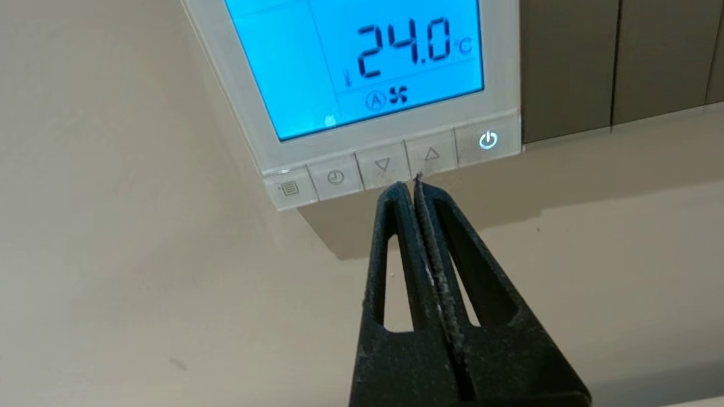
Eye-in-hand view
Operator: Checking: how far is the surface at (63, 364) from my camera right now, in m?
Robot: It's roughly 0.216 m from the lens.
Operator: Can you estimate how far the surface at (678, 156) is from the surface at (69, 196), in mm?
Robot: Roughly 235 mm.
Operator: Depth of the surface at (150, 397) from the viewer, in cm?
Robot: 23.7 cm.
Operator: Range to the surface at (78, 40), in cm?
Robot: Looks like 13.0 cm.
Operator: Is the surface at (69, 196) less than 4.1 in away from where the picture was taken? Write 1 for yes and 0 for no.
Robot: 0
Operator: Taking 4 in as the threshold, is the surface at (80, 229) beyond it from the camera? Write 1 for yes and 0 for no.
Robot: 1
